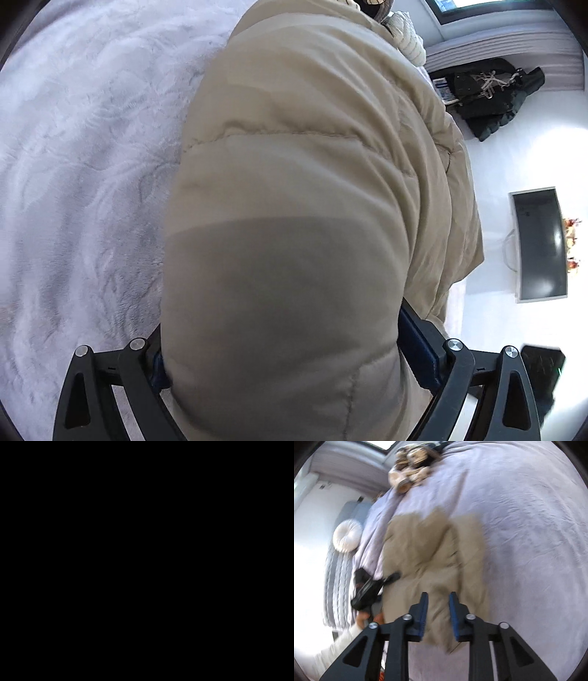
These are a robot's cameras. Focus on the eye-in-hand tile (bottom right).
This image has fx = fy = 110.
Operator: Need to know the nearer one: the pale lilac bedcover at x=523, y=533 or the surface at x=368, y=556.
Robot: The pale lilac bedcover at x=523, y=533 is nearer.
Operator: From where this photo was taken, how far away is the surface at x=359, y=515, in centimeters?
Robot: Estimated at 109.3 cm.
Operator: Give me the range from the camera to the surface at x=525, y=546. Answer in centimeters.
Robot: Its depth is about 15.3 cm.
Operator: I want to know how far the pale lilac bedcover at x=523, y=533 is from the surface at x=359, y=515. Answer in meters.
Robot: My estimate is 1.622 m.
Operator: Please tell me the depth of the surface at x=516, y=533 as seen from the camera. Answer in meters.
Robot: 0.163 m, roughly.
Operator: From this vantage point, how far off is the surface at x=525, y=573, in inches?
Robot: Around 6.0 in.
